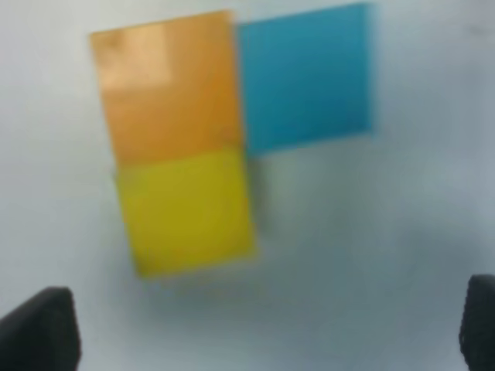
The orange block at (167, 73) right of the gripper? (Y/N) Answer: N
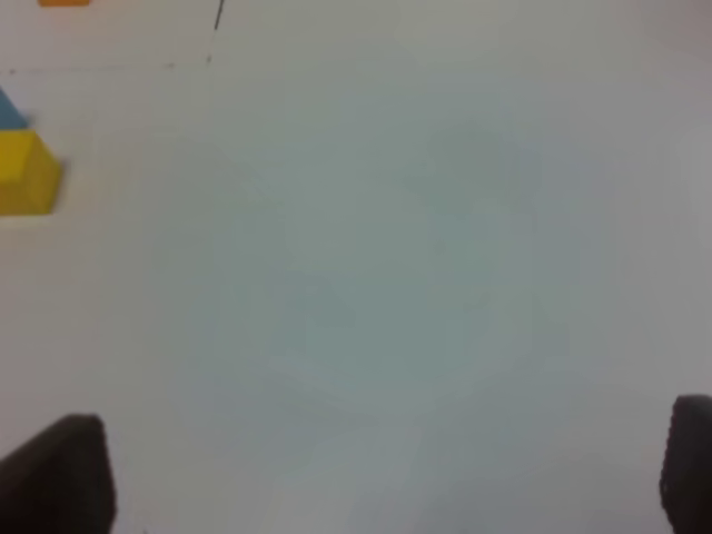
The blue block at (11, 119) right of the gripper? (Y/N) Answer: N
